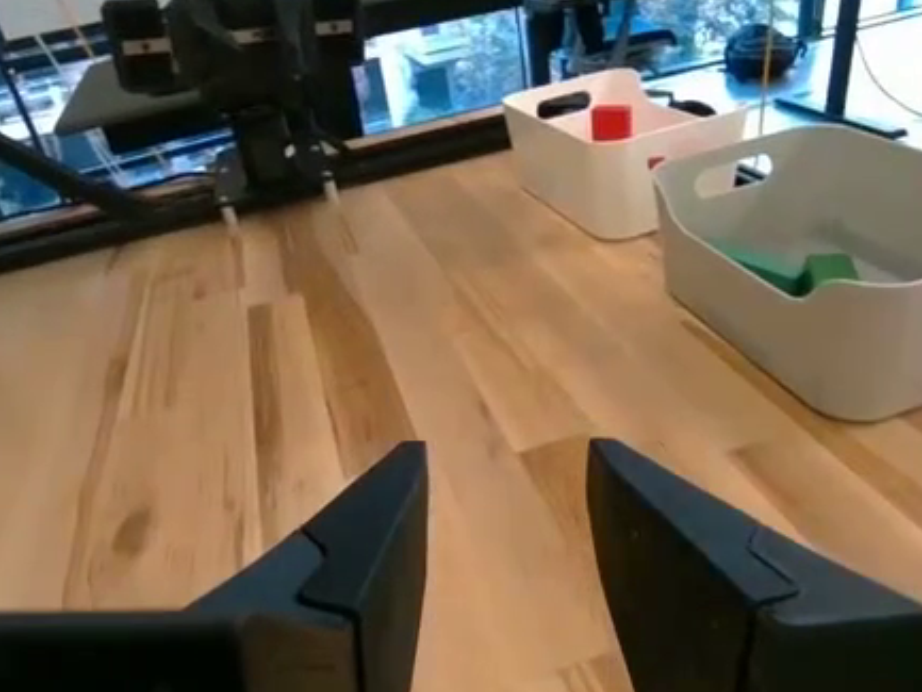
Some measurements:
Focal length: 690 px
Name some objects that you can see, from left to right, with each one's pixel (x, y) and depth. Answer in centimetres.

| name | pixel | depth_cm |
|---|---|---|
| white plastic bin | [605, 190] | 51.7 |
| red block | [607, 122] | 56.8 |
| green block | [774, 271] | 41.9 |
| green block | [820, 269] | 40.0 |

